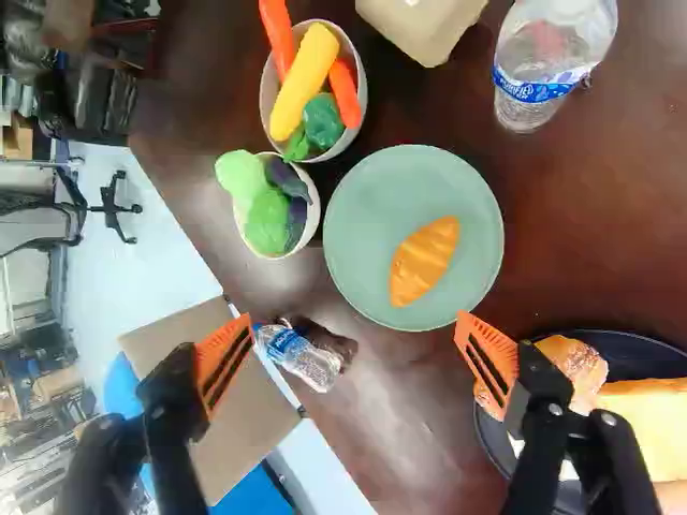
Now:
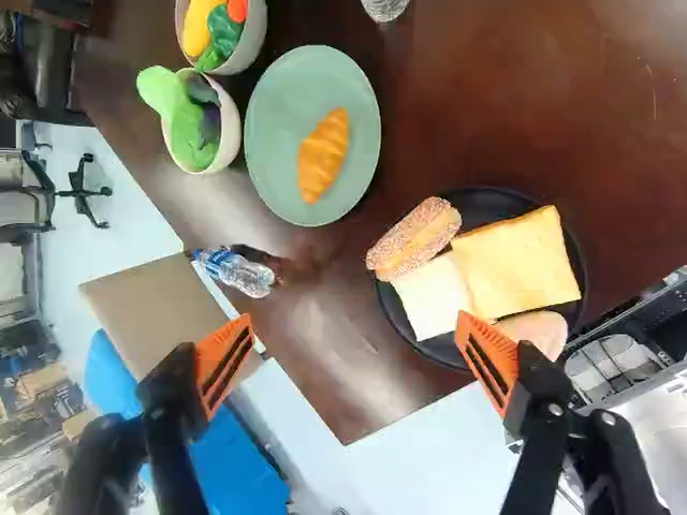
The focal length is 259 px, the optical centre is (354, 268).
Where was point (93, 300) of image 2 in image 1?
[135, 359]
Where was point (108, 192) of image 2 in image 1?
[139, 209]
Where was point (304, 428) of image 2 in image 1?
[322, 466]
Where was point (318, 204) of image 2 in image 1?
[408, 310]
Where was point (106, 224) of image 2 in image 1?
[134, 240]
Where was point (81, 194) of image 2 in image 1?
[112, 211]
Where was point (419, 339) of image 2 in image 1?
hidden
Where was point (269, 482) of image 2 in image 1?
out of view
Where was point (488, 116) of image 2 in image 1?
[648, 257]
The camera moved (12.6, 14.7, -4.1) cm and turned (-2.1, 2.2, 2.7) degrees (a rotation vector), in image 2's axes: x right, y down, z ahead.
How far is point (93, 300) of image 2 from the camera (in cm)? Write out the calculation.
Same point in image 1: (135, 359)
Lens distortion: small
Corrected for the turn = (135, 359) rotated by (2.1, -2.2, -2.7) degrees = (125, 362)
Shift in y = 362 − 300 = 62 px
Pixels from centre = 362 − 268 = 94 px
Depth = (focal length × move down − pixels from centre × move ahead) / shift = (259 × 14.7 − 94 × (-4.1)) / 62 = (3807.3 − (-385.4)) / 62 = 4192.7 / 62 = 67.6 cm
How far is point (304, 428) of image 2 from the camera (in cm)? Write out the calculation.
Same point in image 1: (322, 466)
Lens distortion: small
Corrected for the turn = (322, 466) rotated by (2.1, -2.2, -2.7) degrees = (322, 454)
Shift in y = 454 − 428 = 26 px
Pixels from centre = 454 − 268 = 186 px
Depth = (focal length × move down − pixels from centre × move ahead) / shift = (259 × 14.7 − 186 × (-4.1)) / 26 = (3807.3 − (-762.6)) / 26 = 4569.9 / 26 = 175.8 cm
